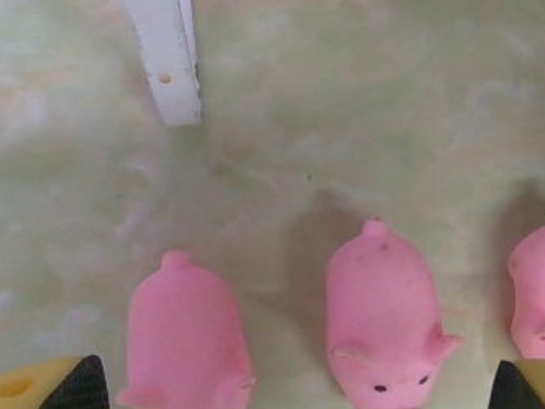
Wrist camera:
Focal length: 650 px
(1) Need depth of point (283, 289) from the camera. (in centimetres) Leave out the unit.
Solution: 19.0
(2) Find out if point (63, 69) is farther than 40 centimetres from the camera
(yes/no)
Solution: no
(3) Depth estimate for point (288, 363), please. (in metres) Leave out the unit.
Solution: 0.185
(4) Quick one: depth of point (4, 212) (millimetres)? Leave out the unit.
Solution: 193
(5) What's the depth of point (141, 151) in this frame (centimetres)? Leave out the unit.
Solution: 20.0
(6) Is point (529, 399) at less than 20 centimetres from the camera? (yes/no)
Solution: yes
